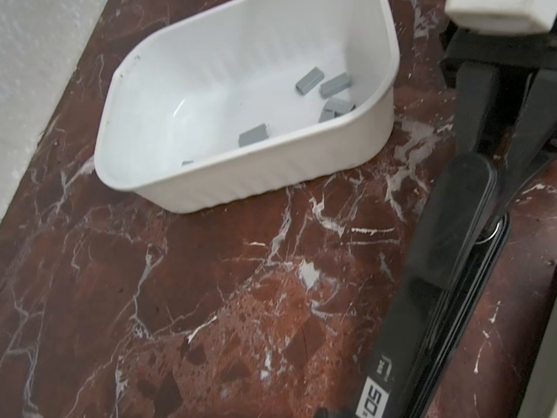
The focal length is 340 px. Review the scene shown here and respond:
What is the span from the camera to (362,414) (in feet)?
0.534

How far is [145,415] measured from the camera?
0.840 ft

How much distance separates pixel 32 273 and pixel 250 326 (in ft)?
0.815

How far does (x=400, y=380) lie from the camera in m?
0.154

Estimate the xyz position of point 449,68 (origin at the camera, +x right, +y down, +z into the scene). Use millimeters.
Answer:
(101, -77, 191)

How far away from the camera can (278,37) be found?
34.5 cm

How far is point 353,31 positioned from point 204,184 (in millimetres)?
187

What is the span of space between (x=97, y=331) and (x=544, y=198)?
1.171 feet

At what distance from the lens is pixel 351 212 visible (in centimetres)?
26.0

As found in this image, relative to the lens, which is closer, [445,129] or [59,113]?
[445,129]

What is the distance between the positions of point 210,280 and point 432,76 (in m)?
0.247

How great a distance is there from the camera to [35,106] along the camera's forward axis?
0.527m

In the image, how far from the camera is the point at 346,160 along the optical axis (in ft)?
0.851

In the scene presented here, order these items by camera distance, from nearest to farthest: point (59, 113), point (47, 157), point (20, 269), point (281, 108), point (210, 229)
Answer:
1. point (210, 229)
2. point (281, 108)
3. point (20, 269)
4. point (47, 157)
5. point (59, 113)

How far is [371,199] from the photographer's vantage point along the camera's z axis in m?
0.258

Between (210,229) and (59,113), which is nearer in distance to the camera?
(210,229)

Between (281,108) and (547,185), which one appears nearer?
(547,185)

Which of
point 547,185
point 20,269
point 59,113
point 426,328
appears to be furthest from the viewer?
point 59,113

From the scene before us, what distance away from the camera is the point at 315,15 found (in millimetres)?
327

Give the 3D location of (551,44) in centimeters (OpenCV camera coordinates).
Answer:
(13.6, -7.7, 15.4)

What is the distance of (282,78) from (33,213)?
30.1 cm

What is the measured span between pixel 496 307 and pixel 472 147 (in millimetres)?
93

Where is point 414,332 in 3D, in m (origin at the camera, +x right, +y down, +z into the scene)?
(0.066, 0.056, 0.154)
